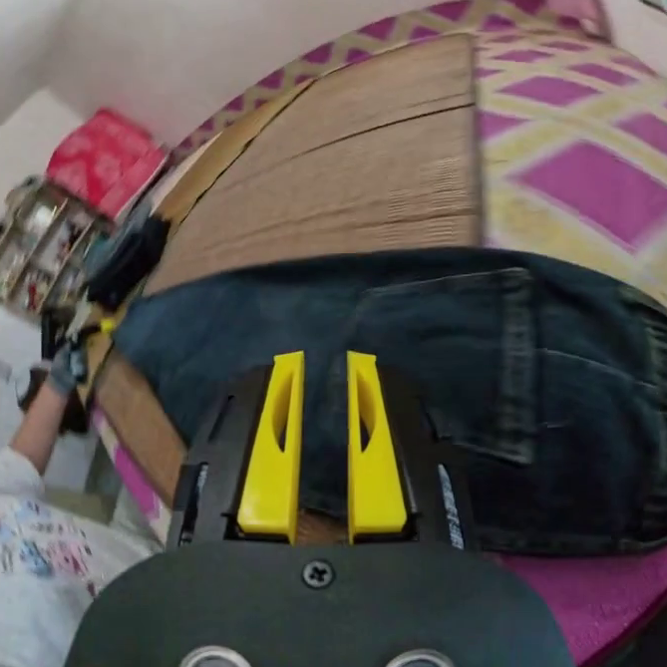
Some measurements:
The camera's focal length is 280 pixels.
I need to know: is the spot at pixel (194, 418) over 600 millimeters from the camera?
Answer:
no
I'd like the distance from the camera to the spot at pixel (570, 280). Give it in millimetres.
Answer:
174 millimeters
Tell me how far into the scene the spot at pixel (313, 500) sits, measured from the camera. Give it in millimetres.
Answer:
204 millimeters
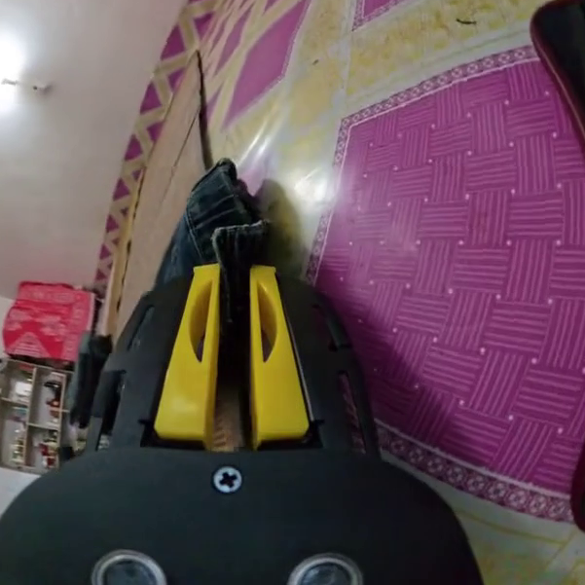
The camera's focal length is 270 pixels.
I need to know: is the spot at pixel (46, 54) over 400 millimeters from the camera?
Answer:
yes
I'd like the distance from the camera to the spot at pixel (66, 79). Give it in millimetres.
Answer:
987 millimeters
Tell me how far into the scene the spot at pixel (161, 34) sits, measured from the camera. Give it in millimetres.
Answer:
1035 millimeters
